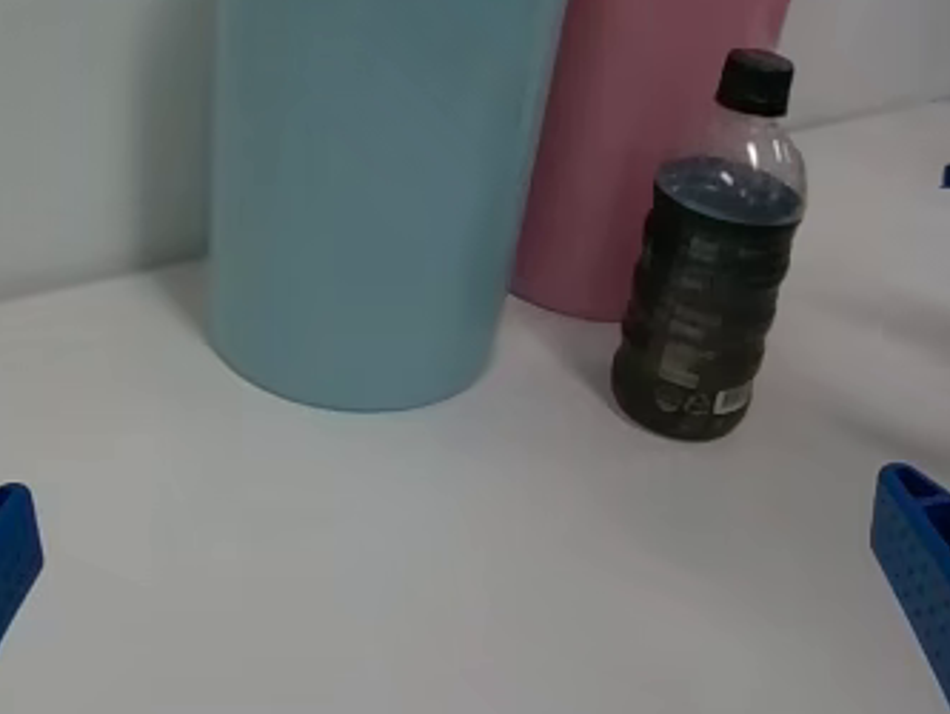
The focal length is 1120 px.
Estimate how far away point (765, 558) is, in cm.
44.4
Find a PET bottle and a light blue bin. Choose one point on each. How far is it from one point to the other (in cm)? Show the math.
PET bottle: at (703, 249), depth ~ 47.7 cm
Light blue bin: at (383, 129), depth ~ 44.2 cm
Gap in the image plane ~ 14.2 cm
Depth gap = 47.7 - 44.2 = 3.5 cm
Distance = sqrt(gap in the image plane**2 + depth gap**2) = sqrt(14.2**2 + 3.5**2) = 14.6 cm
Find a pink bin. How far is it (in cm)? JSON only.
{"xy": [643, 75], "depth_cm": 54.9}
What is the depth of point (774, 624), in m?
0.409
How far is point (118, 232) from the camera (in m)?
0.568
